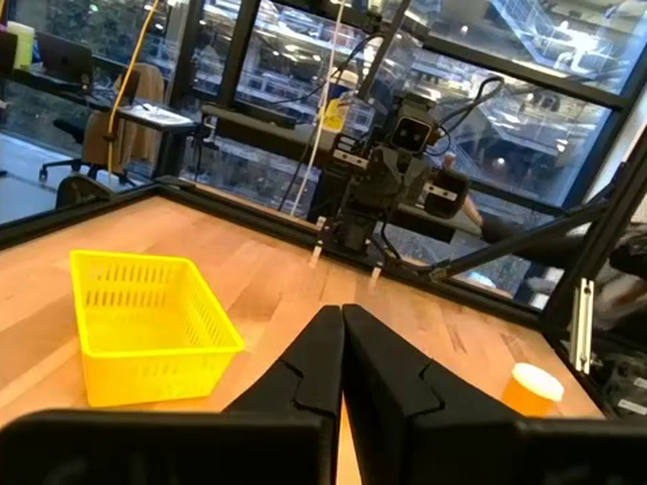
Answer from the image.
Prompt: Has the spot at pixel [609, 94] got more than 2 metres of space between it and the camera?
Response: Yep

